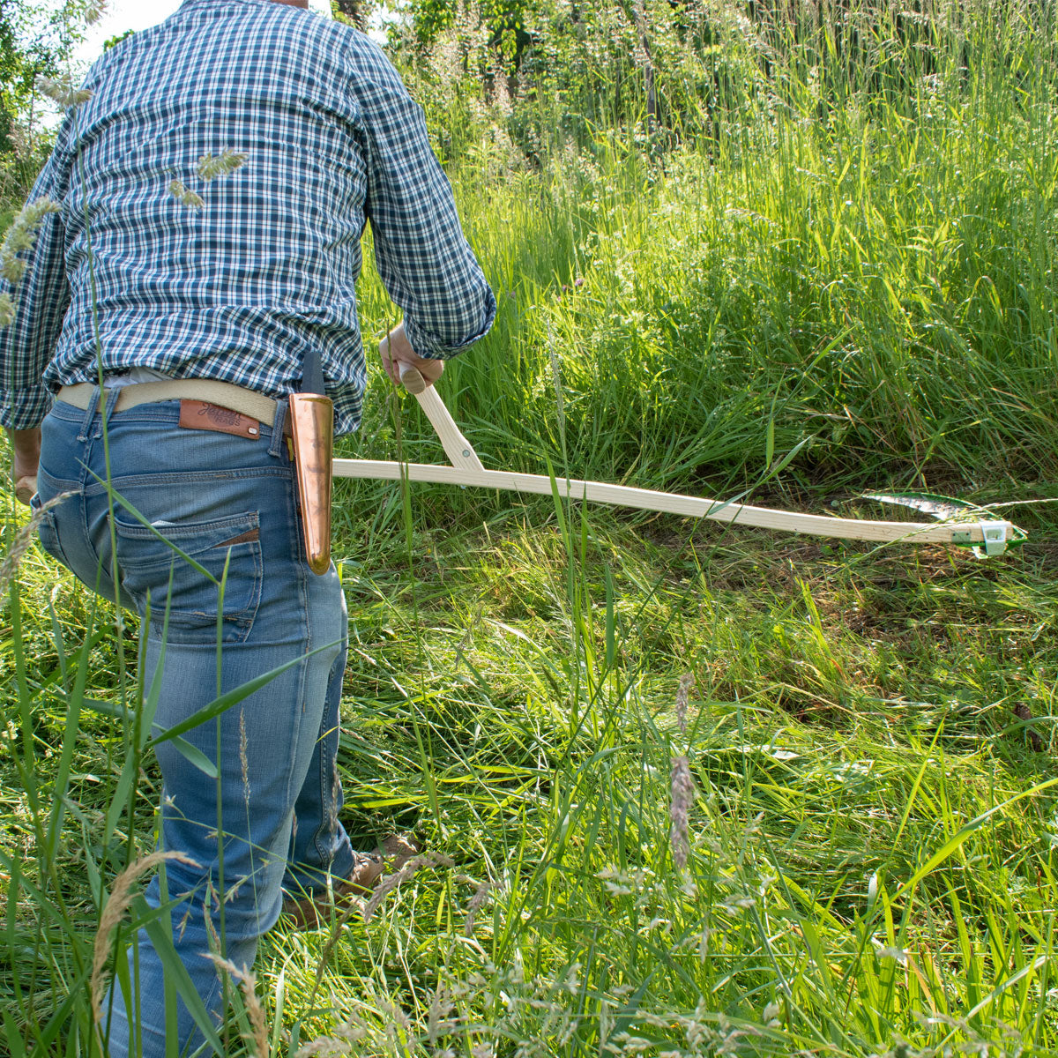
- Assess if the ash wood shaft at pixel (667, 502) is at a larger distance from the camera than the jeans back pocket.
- Yes
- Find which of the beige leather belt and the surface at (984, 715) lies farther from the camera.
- The surface at (984, 715)
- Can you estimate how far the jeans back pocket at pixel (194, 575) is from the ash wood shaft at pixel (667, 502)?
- About 1.16 metres
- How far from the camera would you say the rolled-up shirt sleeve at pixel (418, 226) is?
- About 1.82 metres
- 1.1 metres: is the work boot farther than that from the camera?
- Yes
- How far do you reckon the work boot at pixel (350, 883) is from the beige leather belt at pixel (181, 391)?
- About 0.76 metres
